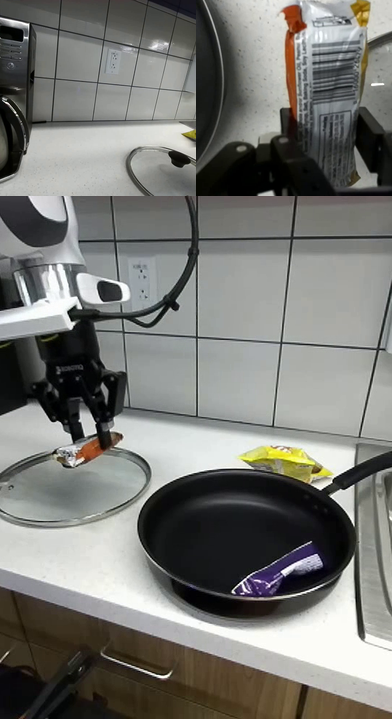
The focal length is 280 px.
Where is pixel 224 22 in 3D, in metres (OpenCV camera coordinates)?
(-0.073, -0.078, 0.290)

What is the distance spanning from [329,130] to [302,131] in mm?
14

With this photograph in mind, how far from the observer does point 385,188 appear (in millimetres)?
103

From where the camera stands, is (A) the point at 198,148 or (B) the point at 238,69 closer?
(A) the point at 198,148

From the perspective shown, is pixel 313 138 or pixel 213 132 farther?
pixel 213 132

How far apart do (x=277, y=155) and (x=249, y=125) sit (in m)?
0.20

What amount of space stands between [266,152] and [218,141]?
212mm

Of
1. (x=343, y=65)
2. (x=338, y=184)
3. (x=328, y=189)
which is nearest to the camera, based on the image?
(x=328, y=189)

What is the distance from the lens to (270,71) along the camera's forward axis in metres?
0.30

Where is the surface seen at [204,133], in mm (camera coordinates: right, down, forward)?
(-86, 34, 266)

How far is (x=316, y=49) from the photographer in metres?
0.13

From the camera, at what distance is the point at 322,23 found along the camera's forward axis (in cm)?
13.2

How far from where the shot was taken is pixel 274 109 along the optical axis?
308mm

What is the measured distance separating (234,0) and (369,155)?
21.3cm

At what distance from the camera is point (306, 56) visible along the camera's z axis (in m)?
0.13

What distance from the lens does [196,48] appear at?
0.28m

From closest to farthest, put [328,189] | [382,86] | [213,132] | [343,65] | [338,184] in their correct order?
1. [328,189]
2. [343,65]
3. [338,184]
4. [213,132]
5. [382,86]

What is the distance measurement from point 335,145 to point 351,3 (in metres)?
0.07

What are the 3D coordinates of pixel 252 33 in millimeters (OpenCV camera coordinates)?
(-43, -66, 291)

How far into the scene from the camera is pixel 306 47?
5.23 inches

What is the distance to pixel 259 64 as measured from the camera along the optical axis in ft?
0.98

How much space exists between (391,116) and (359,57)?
0.18 m

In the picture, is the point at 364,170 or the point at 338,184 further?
the point at 364,170
